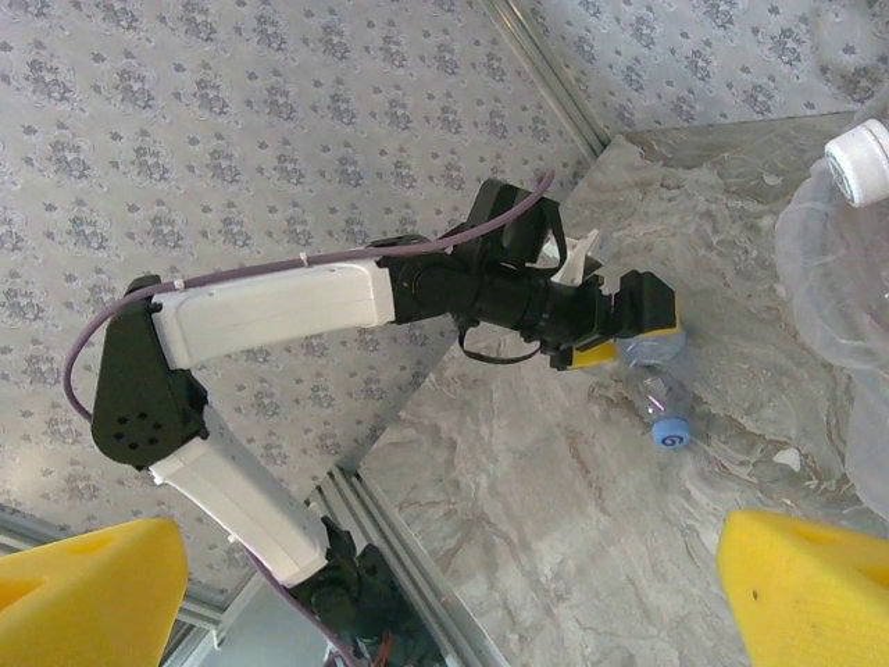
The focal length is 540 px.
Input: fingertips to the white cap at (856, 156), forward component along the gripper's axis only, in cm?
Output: Roughly 14.2 centimetres.
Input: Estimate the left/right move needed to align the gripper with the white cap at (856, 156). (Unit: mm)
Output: 154 millimetres right to line up with the white cap at (856, 156).
